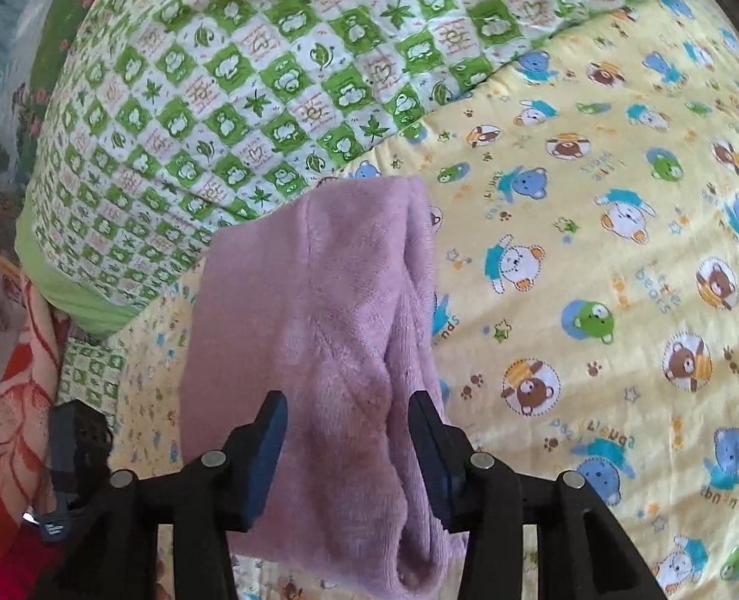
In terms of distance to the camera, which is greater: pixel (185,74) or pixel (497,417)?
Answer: pixel (185,74)
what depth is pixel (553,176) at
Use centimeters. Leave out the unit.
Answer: 16.6
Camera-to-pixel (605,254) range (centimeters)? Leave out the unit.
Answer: 13.7
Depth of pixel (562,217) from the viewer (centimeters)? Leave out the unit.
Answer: 15.5
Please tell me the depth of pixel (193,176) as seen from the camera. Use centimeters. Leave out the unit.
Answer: 31.5
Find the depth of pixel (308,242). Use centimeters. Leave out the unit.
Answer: 20.3
